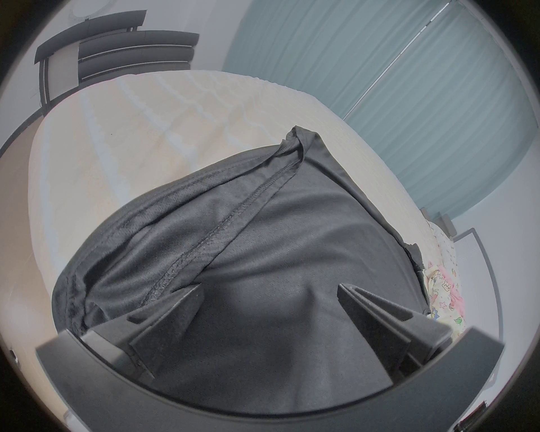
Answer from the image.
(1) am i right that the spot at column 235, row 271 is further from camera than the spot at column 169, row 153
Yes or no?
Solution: no
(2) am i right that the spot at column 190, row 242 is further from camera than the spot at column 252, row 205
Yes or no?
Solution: no
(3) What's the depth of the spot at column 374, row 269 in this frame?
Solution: Somewhere near 17.7 centimetres.
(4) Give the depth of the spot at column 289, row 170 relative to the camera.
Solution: Its depth is about 19.2 centimetres.
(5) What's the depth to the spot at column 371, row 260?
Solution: Estimated at 18.3 centimetres.
